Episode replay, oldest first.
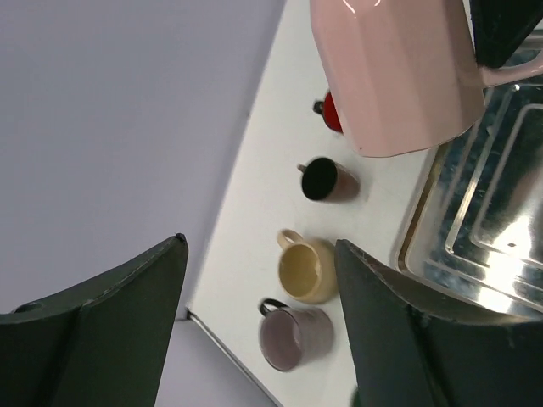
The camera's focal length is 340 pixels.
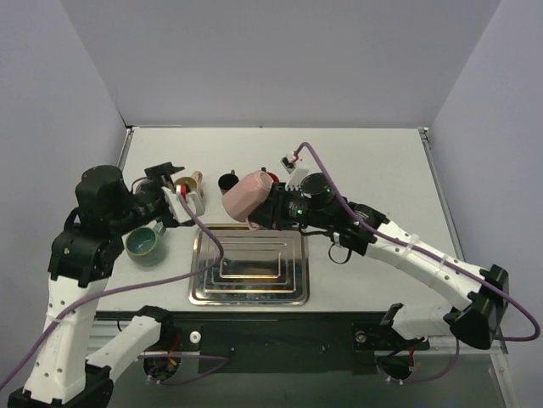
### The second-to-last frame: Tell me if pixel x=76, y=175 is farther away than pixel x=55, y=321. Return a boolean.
True

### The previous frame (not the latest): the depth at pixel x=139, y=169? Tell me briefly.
Looks like 657 millimeters.

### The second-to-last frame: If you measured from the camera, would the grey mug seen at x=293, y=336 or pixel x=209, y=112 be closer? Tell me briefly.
The grey mug seen at x=293, y=336.

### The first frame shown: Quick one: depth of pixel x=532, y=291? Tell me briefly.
Its depth is about 364 millimeters.

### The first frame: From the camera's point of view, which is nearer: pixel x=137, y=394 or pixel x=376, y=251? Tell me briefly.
The nearer one is pixel x=137, y=394.

